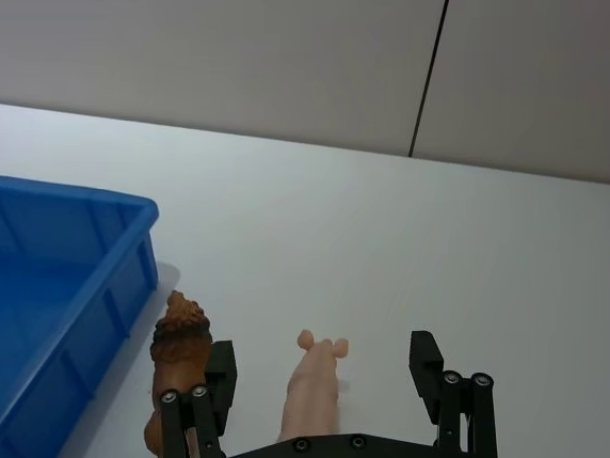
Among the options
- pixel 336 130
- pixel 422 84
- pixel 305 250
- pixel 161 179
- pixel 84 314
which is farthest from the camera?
pixel 336 130

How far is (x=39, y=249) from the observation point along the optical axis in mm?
338

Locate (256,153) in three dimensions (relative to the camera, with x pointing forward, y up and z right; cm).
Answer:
(50.5, 9.0, -5.8)

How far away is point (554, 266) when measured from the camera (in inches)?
15.29

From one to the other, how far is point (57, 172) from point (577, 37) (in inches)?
21.99

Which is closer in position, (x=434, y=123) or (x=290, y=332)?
(x=290, y=332)

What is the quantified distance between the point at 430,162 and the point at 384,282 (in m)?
0.22

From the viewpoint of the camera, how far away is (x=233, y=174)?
18.46 inches

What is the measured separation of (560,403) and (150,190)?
1.321 feet

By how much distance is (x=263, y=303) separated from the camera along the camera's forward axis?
33.4cm

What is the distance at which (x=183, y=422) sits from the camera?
14.0cm

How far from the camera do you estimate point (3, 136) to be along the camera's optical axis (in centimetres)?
49.7

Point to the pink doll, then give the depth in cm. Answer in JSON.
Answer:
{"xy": [314, 395], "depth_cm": 22.1}

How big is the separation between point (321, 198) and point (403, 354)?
7.77 inches

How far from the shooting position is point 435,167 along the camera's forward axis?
50.7 centimetres

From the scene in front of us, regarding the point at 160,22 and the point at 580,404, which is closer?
the point at 580,404

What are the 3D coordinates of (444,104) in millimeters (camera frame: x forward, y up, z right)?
(493, 146, 163)

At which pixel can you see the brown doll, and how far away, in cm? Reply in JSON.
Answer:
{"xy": [180, 346], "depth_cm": 22.7}

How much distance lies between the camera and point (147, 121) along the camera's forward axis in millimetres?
556
